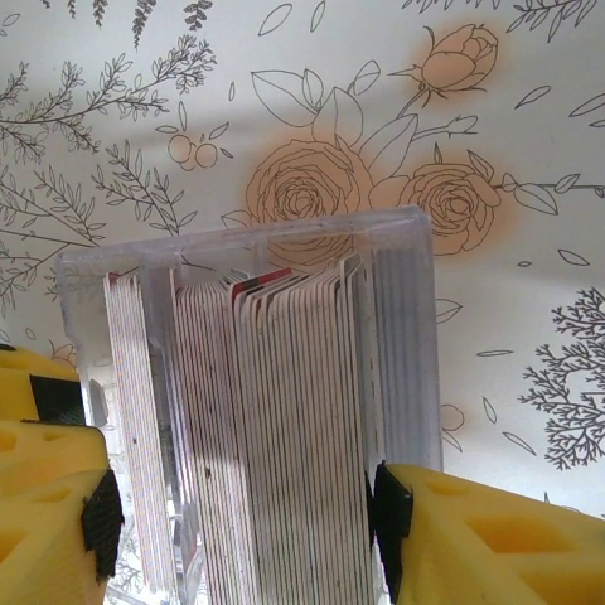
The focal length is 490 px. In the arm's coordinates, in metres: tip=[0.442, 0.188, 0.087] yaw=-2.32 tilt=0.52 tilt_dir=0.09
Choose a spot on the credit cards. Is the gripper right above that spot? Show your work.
Credit cards: pixel (269, 429)
Going straight down, the gripper lands at: (260, 474)
Offset right in the image ≈ 0.002 m
Offset up in the image ≈ 0.009 m
Image right, in the arm's axes = (cos(yaw), sin(yaw)) = (cos(-2.32), sin(-2.32)) = (-0.681, -0.732)
Image up, in the arm's axes = (-sin(yaw), cos(yaw)) = (0.732, -0.681)
Move = offset right · image right + offset up · image up = 0.002 · (-0.681, -0.732) + 0.009 · (0.732, -0.681) = (0.005, -0.008) m
Goal = tip + move = (0.442, 0.188) + (0.005, -0.008) = (0.447, 0.180) m
Length of the move = √(0.005² + (-0.008)²) = 0.009 m
Lined up (within 0.02 m)? 0.009 < 0.02, so yes
